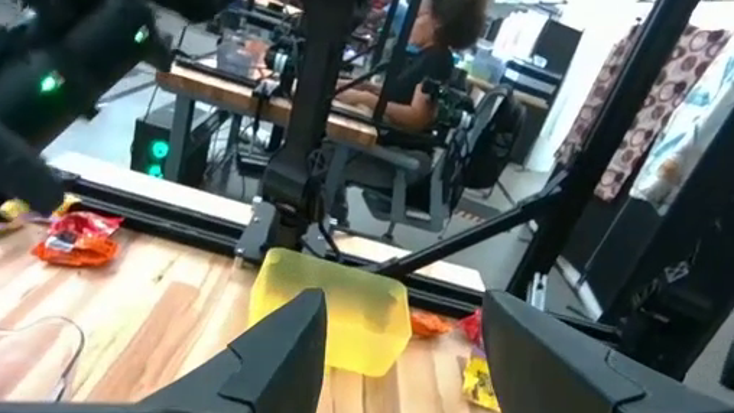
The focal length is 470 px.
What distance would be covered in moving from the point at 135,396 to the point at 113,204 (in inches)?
13.96

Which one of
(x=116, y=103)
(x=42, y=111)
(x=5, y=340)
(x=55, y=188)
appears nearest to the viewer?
(x=55, y=188)

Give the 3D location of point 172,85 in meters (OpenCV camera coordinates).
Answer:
(-0.674, -0.417, 1.641)

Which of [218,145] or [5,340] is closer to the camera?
[5,340]

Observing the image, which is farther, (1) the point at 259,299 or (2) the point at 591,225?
(2) the point at 591,225

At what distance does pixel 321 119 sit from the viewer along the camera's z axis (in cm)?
58.5

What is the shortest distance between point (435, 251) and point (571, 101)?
3837 millimetres

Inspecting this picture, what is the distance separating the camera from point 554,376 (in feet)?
0.240

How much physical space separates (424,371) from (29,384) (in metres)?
0.411

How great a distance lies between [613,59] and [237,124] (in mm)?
2931

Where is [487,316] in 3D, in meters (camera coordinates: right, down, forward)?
(0.026, 0.024, 0.101)

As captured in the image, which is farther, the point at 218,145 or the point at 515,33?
the point at 515,33

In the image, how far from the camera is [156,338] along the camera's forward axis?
0.492m

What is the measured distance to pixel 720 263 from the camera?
691 mm

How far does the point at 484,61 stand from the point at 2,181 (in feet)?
13.059

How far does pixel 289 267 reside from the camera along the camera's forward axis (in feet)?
1.942

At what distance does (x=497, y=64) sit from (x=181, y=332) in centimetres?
381.4

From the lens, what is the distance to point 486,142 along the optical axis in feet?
6.389

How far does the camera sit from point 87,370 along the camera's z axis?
0.428 metres

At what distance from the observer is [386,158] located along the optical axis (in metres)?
1.834

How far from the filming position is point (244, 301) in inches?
23.41

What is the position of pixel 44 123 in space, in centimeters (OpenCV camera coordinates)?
(-17.8, -4.6, 25.9)

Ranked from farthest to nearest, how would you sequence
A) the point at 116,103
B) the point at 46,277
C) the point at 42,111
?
1. the point at 116,103
2. the point at 46,277
3. the point at 42,111
